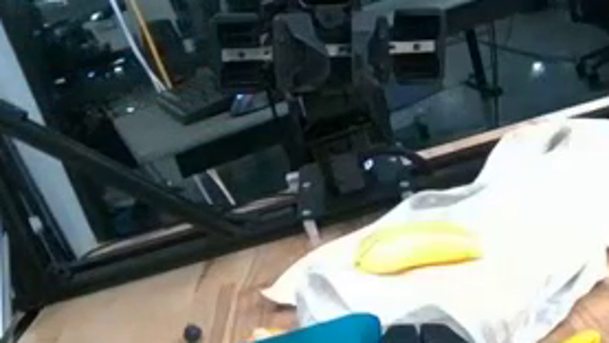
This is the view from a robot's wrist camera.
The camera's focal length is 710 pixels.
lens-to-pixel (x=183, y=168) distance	119 centimeters
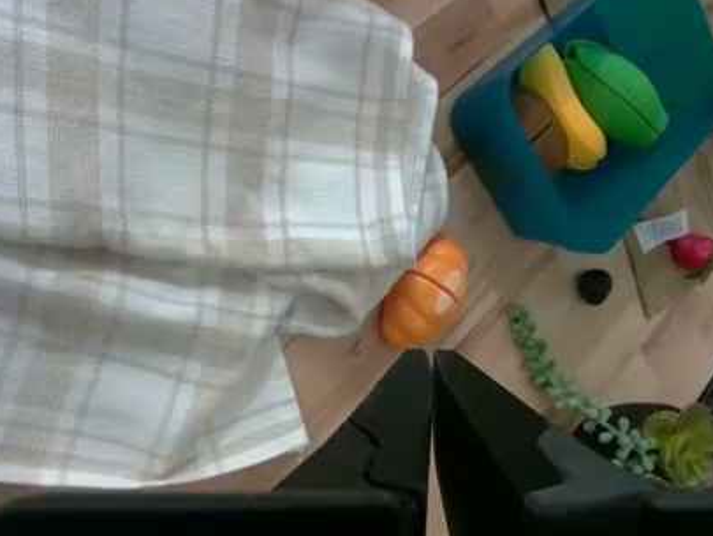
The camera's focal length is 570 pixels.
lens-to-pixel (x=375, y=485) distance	6 centimeters
